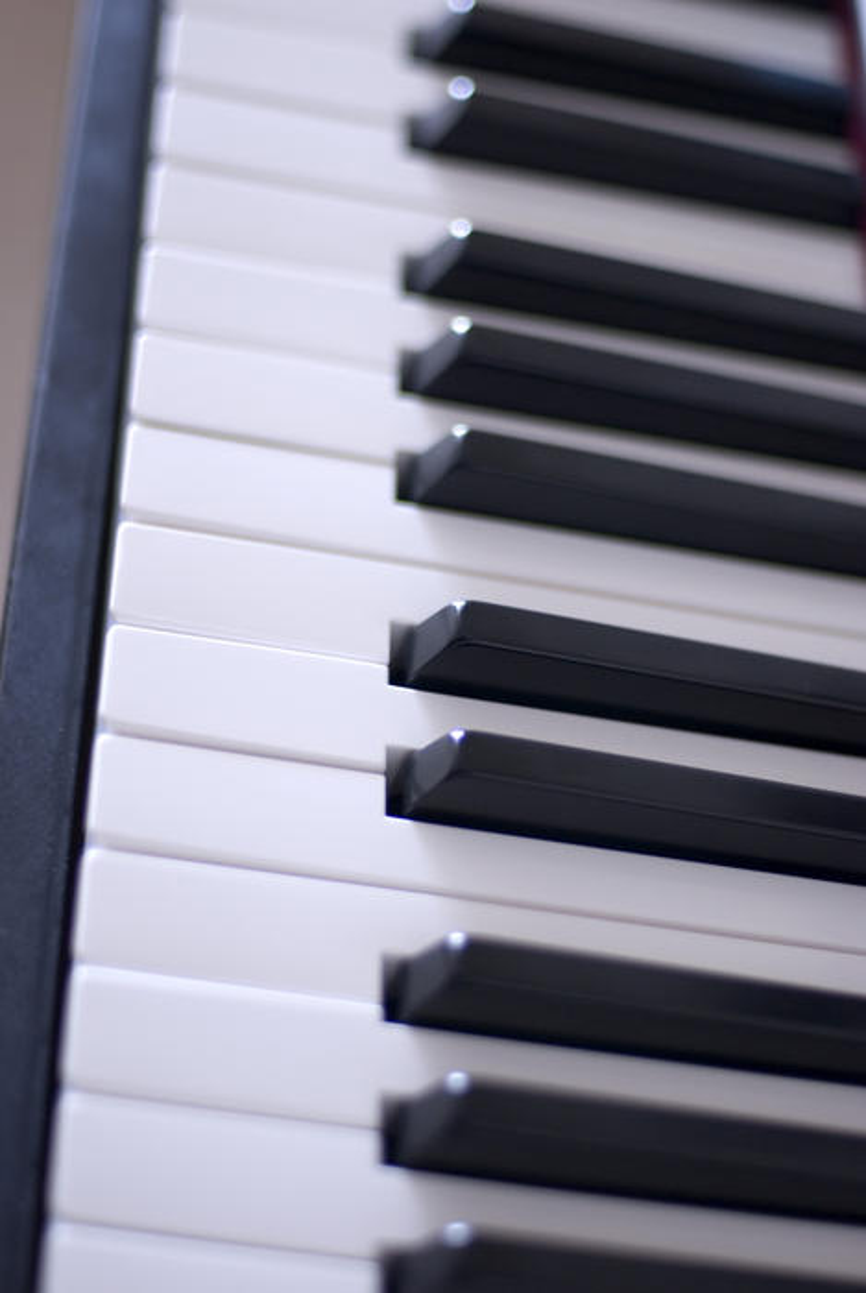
<question>From where this photo was taken, how far away is the white key near <503, 196>?
A) 31.0 cm B) 46.6 cm</question>
<answer>B</answer>
<question>From where this photo was taken, how far away is the black key near <632, 157>?
A) 24.2 cm B) 47.3 cm</question>
<answer>B</answer>
<question>From where this photo was taken, how far away is pixel <691, 944>?
A) 26.0 cm B) 39.7 cm C) 60.6 cm</question>
<answer>B</answer>
